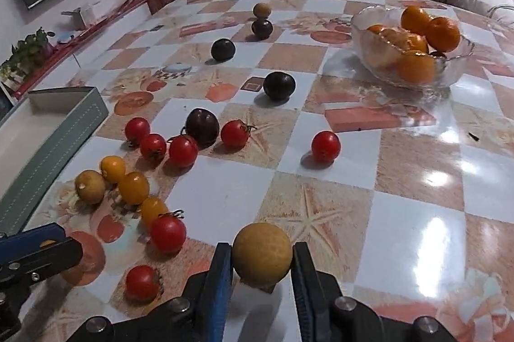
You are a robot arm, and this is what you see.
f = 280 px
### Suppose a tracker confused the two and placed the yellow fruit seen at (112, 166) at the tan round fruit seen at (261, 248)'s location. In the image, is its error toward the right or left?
right

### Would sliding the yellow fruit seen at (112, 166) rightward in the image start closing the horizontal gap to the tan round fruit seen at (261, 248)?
yes

